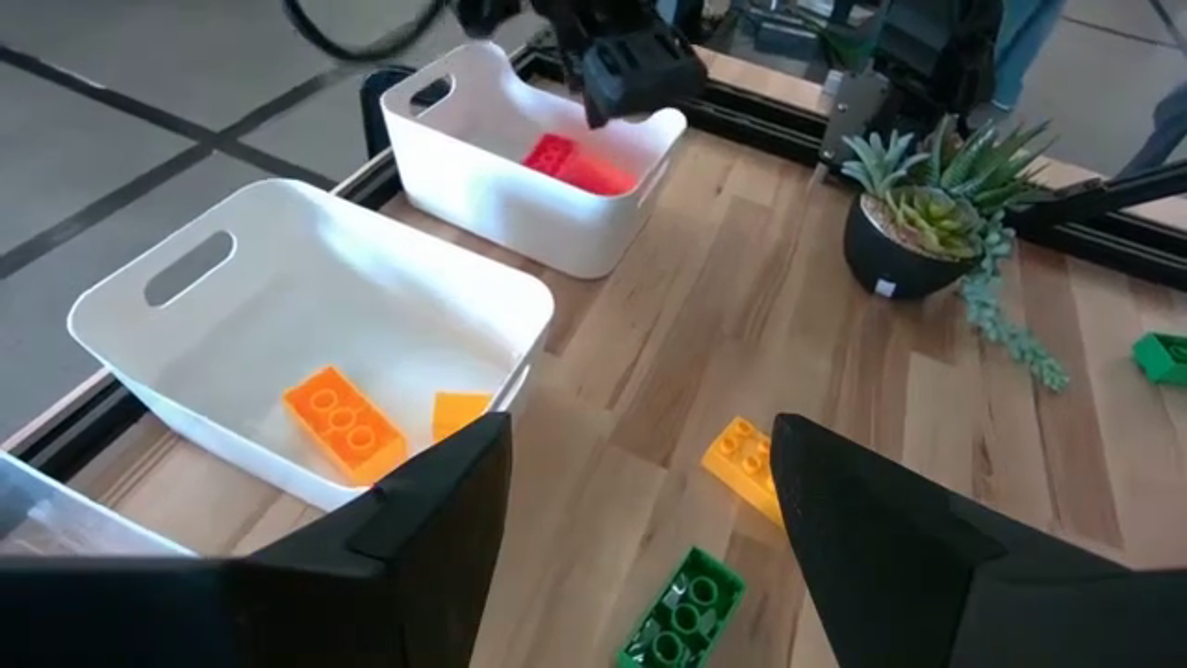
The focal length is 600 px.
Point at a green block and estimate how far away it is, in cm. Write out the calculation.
Pixel: (1160, 349)
Opposite edges: (1160, 334), (1160, 381)
Size in pixels = 381 - 334 = 47 px
Actual size ≈ 3.6 cm
Depth = focal length · actual size / size in pixels = 600 · 3.6 / 47 = 46.0 cm
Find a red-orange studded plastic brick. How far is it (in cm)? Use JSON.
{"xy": [360, 438], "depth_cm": 31.2}
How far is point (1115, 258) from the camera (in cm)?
53.5
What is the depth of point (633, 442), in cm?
35.9
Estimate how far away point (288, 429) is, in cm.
33.1
